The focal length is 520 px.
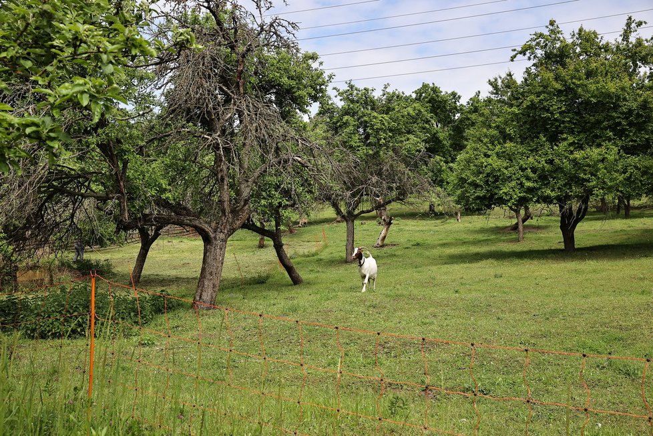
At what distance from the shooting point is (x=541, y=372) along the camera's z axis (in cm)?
978

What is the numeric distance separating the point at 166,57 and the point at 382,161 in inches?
714

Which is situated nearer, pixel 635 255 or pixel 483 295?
pixel 483 295

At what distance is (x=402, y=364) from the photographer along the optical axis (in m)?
10.4

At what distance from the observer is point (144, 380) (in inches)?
318

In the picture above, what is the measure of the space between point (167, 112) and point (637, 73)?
27.3m

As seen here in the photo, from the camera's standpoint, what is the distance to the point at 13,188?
13.2 meters

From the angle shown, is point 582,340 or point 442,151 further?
point 442,151

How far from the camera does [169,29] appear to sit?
15.5m

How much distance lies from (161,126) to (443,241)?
27.5 meters

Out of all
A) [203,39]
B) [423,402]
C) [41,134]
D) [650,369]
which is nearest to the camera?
[41,134]

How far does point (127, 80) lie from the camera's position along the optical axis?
14500 millimetres

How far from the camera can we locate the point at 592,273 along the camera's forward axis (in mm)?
21906

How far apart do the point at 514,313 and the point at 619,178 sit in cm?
1344

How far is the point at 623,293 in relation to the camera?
17.3 meters

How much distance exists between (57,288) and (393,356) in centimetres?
1452

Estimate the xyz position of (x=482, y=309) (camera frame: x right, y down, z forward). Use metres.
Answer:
(4.70, 2.75, 15.80)

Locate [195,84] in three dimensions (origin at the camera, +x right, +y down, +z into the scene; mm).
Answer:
(-3886, -3966, 15586)

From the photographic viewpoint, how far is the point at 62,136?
429 centimetres

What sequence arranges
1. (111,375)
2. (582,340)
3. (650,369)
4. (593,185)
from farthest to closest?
(593,185), (582,340), (650,369), (111,375)

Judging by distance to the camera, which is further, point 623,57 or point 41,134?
point 623,57

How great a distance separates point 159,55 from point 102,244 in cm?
1228

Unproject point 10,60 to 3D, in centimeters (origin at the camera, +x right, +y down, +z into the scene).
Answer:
(-310, -154, 513)
